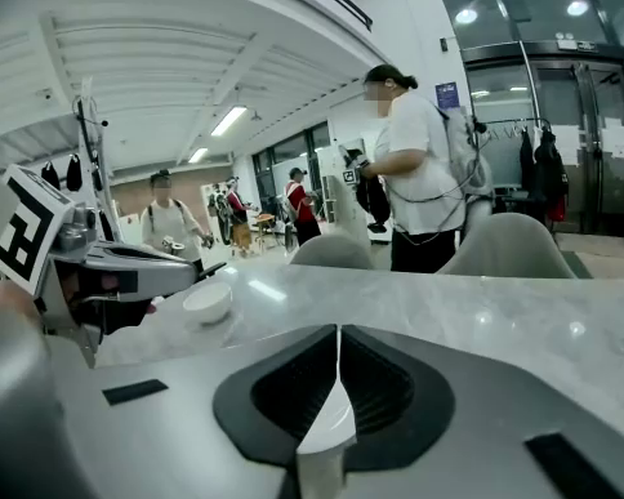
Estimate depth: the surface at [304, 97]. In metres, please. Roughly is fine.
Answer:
That's 2.96m.
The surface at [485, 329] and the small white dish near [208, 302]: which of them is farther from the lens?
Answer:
I'd go with the small white dish near [208, 302].
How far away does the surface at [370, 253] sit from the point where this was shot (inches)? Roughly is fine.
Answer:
That's 19in.
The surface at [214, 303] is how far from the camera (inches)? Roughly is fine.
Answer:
Its depth is about 14in.
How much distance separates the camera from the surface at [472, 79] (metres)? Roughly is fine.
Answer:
Estimated at 1.56m.
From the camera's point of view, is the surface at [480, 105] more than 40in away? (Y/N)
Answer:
Y
